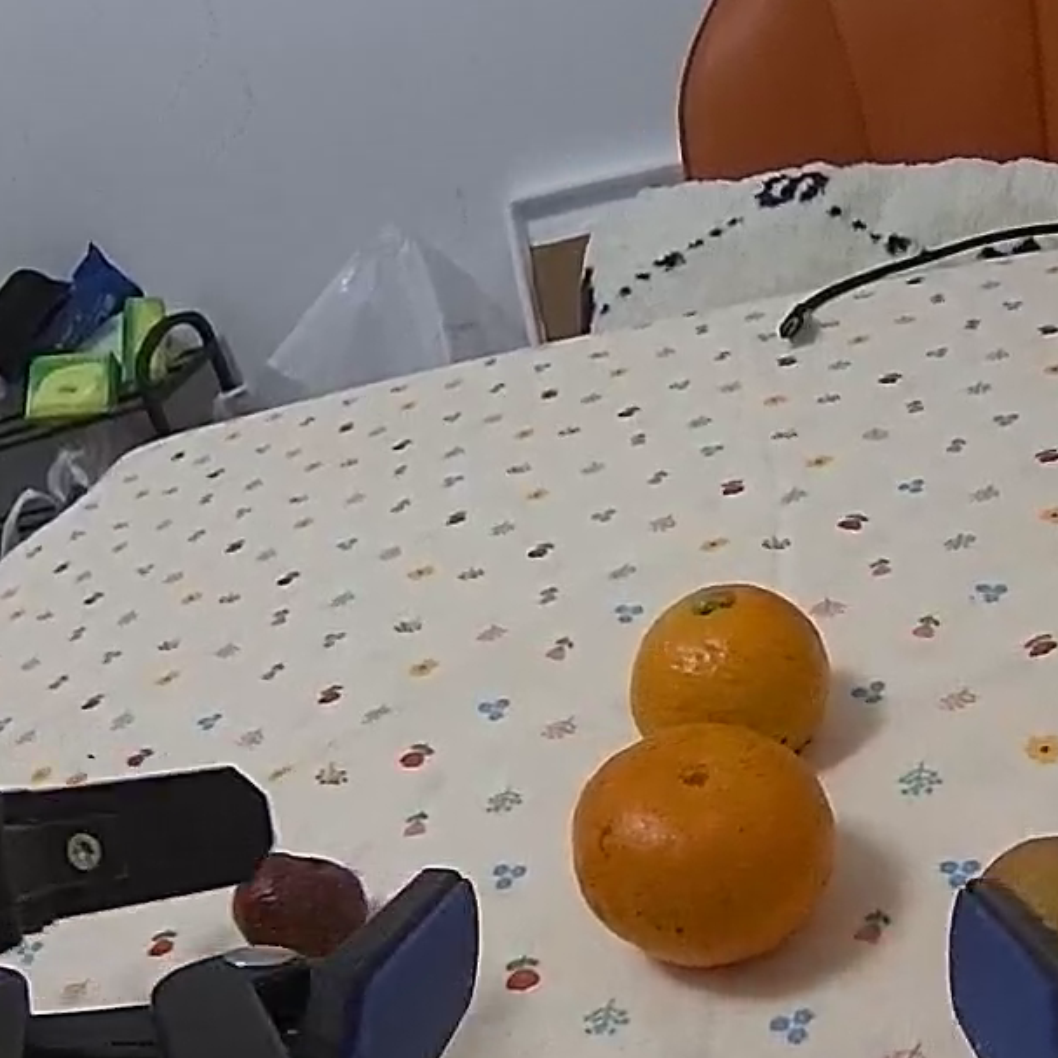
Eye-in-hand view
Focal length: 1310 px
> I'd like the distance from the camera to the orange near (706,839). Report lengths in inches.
The camera is 8.1in from the orange near (706,839).
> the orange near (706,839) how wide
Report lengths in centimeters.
My estimate is 4.3cm.
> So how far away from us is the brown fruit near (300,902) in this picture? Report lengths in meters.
0.231m, roughly.
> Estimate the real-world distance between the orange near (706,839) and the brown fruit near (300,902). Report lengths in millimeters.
approx 83mm
